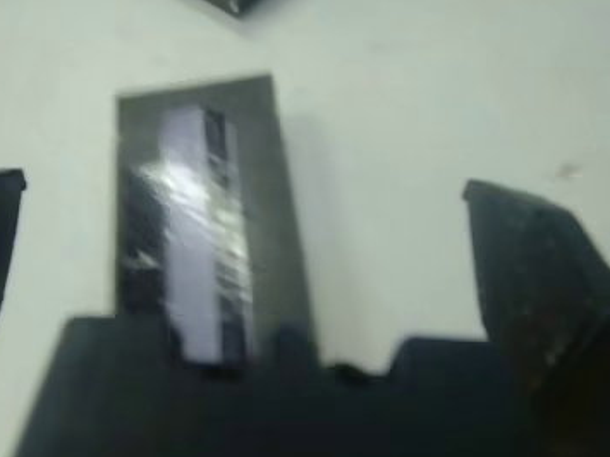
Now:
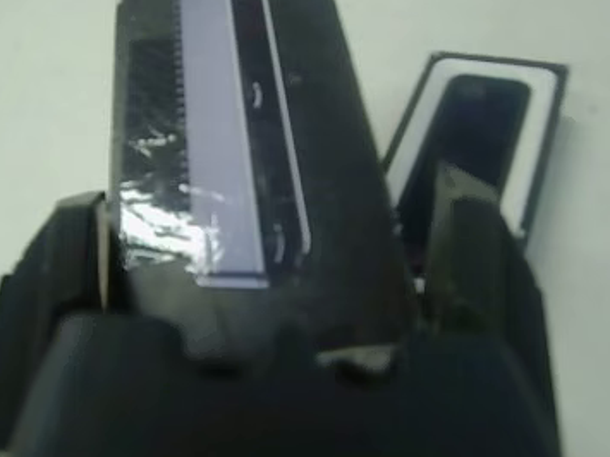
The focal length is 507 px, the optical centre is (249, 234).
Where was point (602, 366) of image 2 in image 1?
[302, 48]
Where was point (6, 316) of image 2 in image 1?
on the gripper
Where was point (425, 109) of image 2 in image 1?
out of view
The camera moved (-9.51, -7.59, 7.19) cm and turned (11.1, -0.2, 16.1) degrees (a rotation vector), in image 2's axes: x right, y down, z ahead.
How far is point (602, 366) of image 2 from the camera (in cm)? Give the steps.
Same point in image 1: (302, 48)
Lens distortion: small
Without the rotation = (302, 48) rotated by (-11.1, 0.2, -16.1) degrees = (263, 145)
Shift in x = 263 - 602 = -339 px
Pixels from centre = 263 - 249 = 14 px
Depth = (focal length × move right - pixels from centre × move ahead) / shift = (507 × (-9.51) - 14 × 7.19) / (-339) = (-4821.57 - 100.66) / (-339) = -4922.23 / (-339) = 14.5 cm
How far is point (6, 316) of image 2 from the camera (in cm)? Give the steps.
Same point in image 1: it moves with the camera, so can't triangulate
Estimated depth ≈ 7.4 cm
